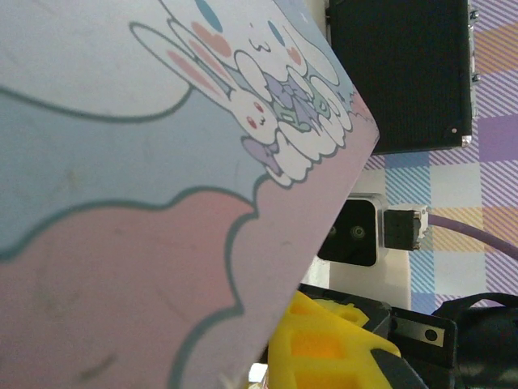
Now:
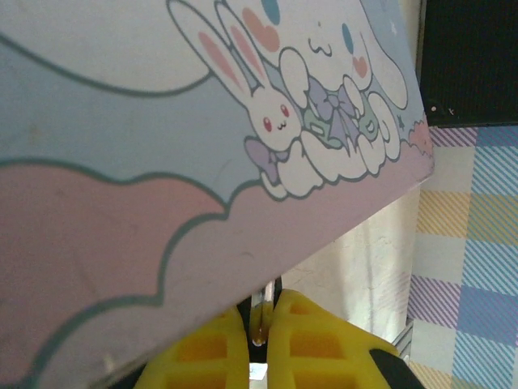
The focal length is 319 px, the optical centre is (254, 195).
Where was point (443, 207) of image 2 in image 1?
hidden
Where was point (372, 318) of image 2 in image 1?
hidden
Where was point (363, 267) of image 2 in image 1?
hidden
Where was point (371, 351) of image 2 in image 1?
on the gripper
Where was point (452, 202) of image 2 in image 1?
hidden
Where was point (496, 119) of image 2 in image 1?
[396, 149]
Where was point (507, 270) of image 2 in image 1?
[422, 272]
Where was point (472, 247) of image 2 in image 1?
hidden
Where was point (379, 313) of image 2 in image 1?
hidden
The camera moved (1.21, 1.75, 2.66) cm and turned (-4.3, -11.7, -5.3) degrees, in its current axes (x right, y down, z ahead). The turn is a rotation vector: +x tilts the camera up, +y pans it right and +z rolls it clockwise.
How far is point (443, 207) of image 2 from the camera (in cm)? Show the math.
Match in image 1: hidden, so can't triangulate
Depth by eye ≈ 61.8 cm
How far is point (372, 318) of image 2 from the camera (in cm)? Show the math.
Match in image 1: hidden, so can't triangulate
Depth by eye ≈ 43.4 cm
